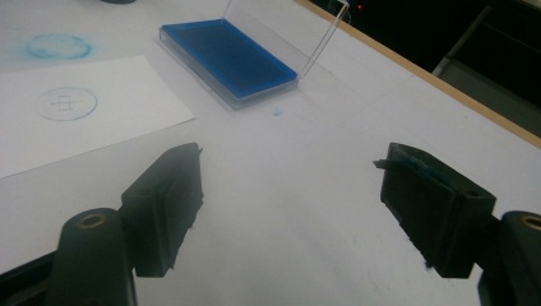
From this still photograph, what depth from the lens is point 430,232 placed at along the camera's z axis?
0.251 feet

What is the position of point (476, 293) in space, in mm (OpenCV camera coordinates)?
(141, 96, 187)

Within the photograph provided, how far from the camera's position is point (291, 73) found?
29.5 cm

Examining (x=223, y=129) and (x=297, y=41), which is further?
(x=297, y=41)

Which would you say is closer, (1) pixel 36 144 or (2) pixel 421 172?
(2) pixel 421 172

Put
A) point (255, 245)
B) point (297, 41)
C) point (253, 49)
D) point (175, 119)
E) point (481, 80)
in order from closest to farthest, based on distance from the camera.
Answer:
point (255, 245)
point (175, 119)
point (253, 49)
point (297, 41)
point (481, 80)

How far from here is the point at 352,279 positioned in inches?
6.82

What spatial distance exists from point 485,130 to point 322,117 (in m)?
0.23

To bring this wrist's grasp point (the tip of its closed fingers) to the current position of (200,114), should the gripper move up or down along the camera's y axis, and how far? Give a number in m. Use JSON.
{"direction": "up", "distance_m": 0.040}

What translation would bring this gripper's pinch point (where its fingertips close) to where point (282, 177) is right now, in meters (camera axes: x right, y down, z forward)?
(0.001, 0.013, 0.103)

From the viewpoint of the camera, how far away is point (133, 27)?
0.31 metres

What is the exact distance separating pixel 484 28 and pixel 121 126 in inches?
67.41

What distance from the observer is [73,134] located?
0.635 ft

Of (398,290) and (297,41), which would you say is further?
(297,41)

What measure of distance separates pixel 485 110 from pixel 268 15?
0.37 meters

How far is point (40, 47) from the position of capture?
0.25 meters

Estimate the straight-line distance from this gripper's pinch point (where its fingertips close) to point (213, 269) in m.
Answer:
0.09

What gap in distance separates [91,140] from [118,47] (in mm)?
129

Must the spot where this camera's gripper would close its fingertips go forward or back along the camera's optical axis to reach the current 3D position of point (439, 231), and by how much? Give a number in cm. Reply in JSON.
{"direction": "back", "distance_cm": 3.9}

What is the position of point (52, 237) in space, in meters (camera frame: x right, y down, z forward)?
(-0.116, 0.046, 0.147)

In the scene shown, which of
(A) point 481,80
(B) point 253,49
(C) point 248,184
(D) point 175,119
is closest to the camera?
(C) point 248,184

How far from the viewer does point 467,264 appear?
0.07 meters

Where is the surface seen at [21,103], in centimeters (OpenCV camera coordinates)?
(-18.1, -3.5, 20.0)

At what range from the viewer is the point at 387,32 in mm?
1672

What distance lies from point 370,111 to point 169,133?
21.9 cm

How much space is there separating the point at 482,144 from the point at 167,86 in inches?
14.15

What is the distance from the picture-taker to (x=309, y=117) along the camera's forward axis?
0.28 m
